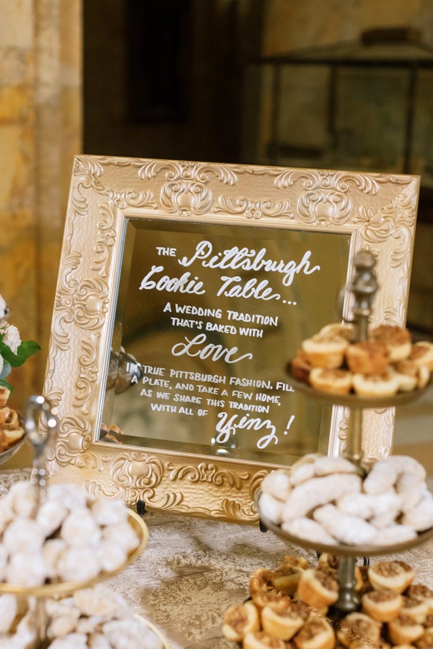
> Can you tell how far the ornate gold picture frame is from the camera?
1.48m
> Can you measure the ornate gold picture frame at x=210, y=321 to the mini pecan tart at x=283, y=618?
0.43m
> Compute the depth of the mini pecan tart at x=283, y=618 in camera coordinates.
1.20m
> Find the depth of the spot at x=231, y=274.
1.47m
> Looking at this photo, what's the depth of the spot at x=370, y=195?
1.44m
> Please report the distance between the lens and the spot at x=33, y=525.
1.16m
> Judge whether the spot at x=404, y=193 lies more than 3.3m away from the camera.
no
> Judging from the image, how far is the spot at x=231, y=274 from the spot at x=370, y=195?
0.20m
